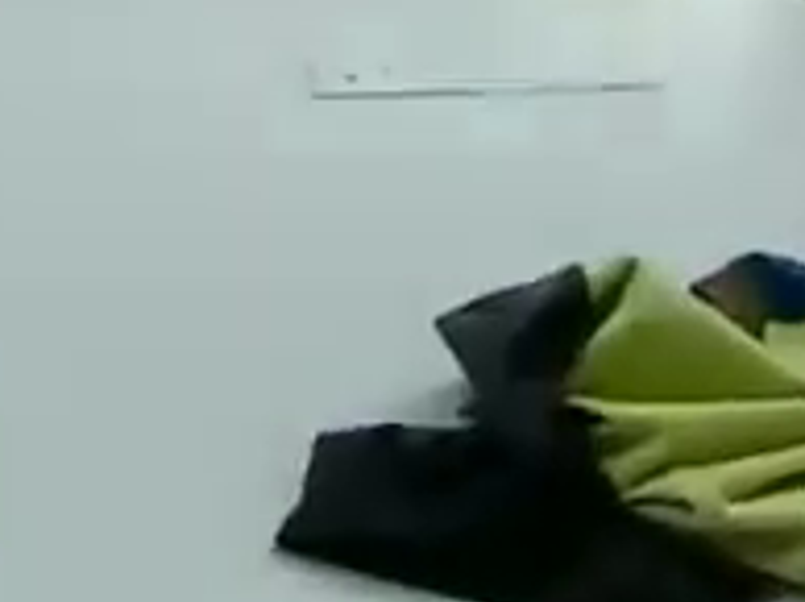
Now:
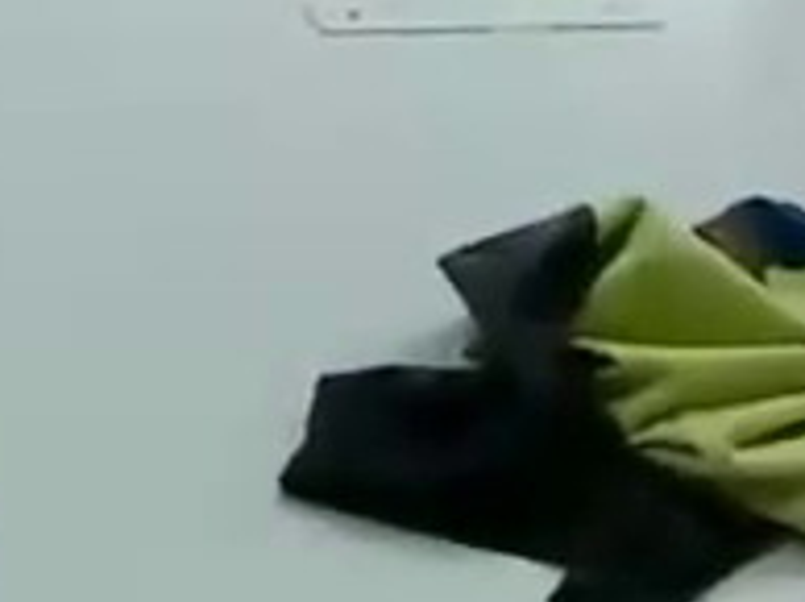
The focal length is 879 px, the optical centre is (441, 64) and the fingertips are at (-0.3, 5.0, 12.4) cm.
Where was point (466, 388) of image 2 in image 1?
[461, 447]
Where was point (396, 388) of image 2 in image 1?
[393, 446]
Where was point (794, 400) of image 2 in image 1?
[789, 453]
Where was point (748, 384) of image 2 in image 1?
[742, 438]
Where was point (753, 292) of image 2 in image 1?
[748, 348]
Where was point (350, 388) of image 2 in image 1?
[347, 446]
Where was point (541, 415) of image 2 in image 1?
[535, 473]
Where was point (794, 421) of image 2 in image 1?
[789, 474]
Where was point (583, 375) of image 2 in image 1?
[576, 433]
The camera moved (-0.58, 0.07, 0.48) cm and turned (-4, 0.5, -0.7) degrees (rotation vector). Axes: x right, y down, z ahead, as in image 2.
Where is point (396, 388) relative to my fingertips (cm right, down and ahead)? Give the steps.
Match in image 1: (393, 446)
Lens distortion: too large to triangulate
Depth ≈ 27.0 cm
Right of the camera ≈ -1.5 cm
Down from the camera ≈ 10.4 cm
From the fingertips = (right, down, depth) − fingertips = (-1.5, 10.4, 27.0) − (-0.3, 5.0, 12.4) = (-1.2, 5.4, 14.6) cm
If I closed now, would that point be between the fingertips? no
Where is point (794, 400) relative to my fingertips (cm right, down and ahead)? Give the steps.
Match in image 1: (789, 453)
Lens distortion: too large to triangulate
Depth ≈ 27.4 cm
Right of the camera ≈ 12.4 cm
Down from the camera ≈ 11.8 cm
From the fingertips = (right, down, depth) − fingertips = (12.4, 11.8, 27.4) − (-0.3, 5.0, 12.4) = (12.7, 6.8, 15.0) cm
If I closed now, would that point be between the fingertips? no
